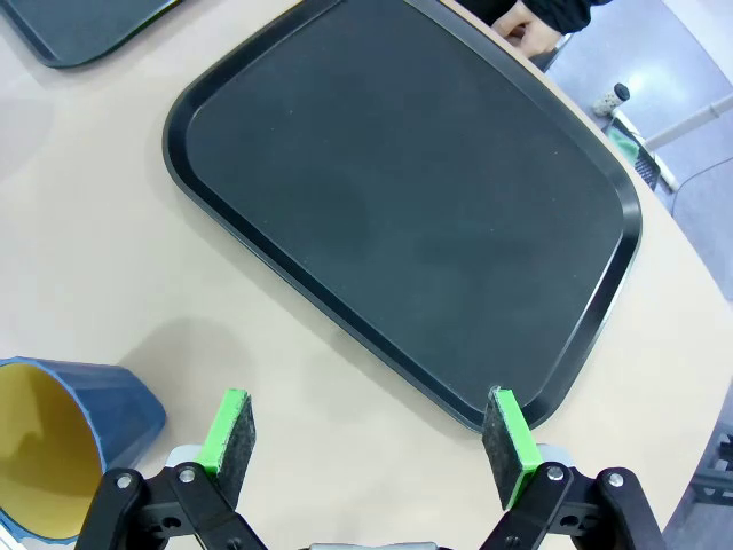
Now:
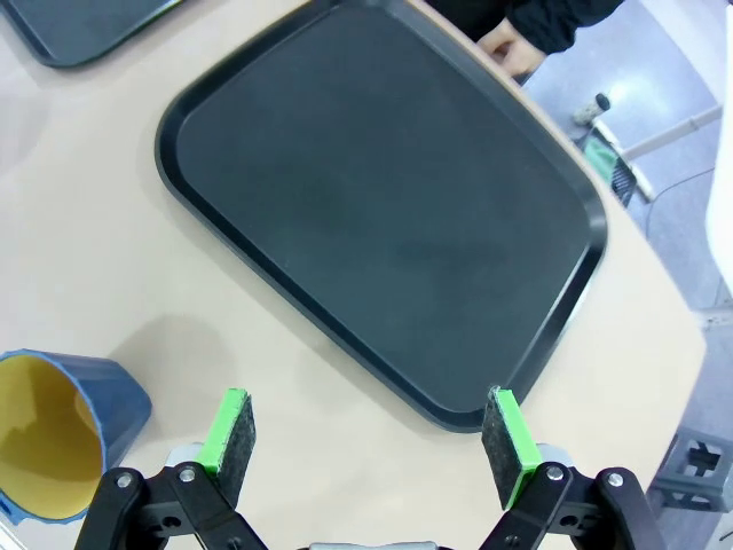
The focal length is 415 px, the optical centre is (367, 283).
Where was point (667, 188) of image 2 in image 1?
[689, 177]
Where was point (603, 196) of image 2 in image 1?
[635, 182]
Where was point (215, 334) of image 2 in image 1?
[232, 337]
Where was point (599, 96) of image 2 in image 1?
[618, 86]
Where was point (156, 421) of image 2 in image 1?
[170, 430]
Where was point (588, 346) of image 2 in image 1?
[625, 340]
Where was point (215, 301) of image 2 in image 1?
[231, 303]
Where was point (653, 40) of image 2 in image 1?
[667, 28]
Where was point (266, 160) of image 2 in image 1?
[280, 153]
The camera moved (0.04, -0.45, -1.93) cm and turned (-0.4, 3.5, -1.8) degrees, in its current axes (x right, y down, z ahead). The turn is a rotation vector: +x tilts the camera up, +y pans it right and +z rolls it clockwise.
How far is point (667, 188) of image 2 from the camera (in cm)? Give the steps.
Same point in image 1: (689, 177)
Lens distortion: too large to triangulate
Depth: about 170.7 cm
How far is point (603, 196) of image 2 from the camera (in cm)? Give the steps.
Same point in image 1: (635, 182)
Lens distortion: too large to triangulate
Depth: about 36.9 cm
